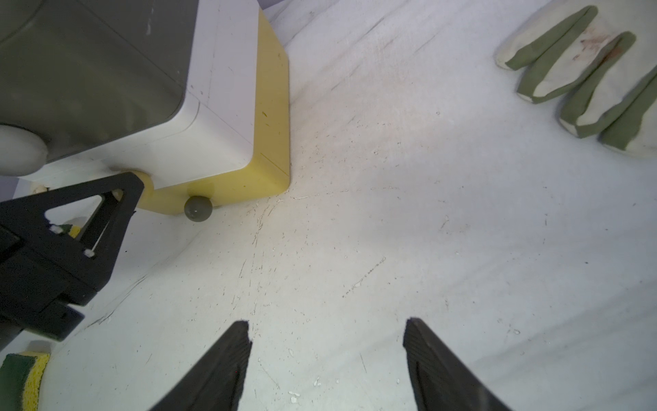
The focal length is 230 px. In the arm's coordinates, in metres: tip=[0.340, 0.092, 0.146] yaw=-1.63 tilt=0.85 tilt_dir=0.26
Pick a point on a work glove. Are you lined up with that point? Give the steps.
Work glove: pixel (587, 43)
Where the gripper would land if lowered straight down: (373, 307)
Error right in the picture ≈ 0.202 m
Error up in the picture ≈ 0.207 m
Picture right, in the arm's axes = (cos(yaw), sin(yaw)) = (cos(-1.63), sin(-1.63)) = (-0.059, -0.998)
Picture up, in the arm's axes = (-sin(yaw), cos(yaw)) = (0.998, -0.059)
Move = error right * picture right + error up * picture up = 0.202 * (-0.059, -0.998) + 0.207 * (0.998, -0.059) = (0.195, -0.214) m
Target = tip + move = (0.340, 0.092) + (0.195, -0.214) = (0.535, -0.122) m
Distance to move = sqrt(0.195^2 + (-0.214)^2) = 0.290 m
Lined up (within 0.02 m)? 0.290 >= 0.02, so no
